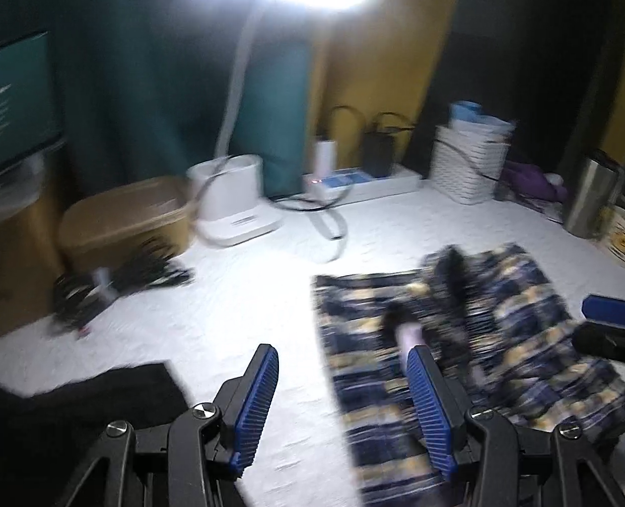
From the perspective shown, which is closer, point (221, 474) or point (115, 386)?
point (221, 474)

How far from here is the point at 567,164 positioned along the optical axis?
63.9cm

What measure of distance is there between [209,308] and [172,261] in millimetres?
89

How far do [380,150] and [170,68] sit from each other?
1.042ft

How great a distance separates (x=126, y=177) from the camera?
34.5cm

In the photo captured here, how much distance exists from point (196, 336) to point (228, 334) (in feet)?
0.093

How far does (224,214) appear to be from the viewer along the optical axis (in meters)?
0.374

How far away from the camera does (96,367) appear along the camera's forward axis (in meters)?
0.202

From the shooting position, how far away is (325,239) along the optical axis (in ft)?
1.220

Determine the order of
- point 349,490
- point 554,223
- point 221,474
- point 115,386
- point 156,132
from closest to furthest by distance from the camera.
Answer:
point 221,474, point 349,490, point 115,386, point 156,132, point 554,223

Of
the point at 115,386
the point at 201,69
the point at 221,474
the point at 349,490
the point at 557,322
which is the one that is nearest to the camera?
the point at 221,474

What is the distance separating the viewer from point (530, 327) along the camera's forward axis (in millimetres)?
208

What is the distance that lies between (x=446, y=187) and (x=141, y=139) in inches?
18.65

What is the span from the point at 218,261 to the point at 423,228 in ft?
0.884

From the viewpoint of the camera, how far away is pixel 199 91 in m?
0.306

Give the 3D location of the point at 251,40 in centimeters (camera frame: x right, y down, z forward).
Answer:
(-6.6, -21.3, 25.0)

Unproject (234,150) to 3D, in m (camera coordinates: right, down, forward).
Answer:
(-0.103, -0.134, 0.377)

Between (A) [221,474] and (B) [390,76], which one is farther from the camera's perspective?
(B) [390,76]

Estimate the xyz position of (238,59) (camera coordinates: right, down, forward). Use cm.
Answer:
(-7.9, -19.9, 26.4)

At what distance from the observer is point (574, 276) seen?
1.062 feet

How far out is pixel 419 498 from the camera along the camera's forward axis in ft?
0.440

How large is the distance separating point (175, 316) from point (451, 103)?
492 mm
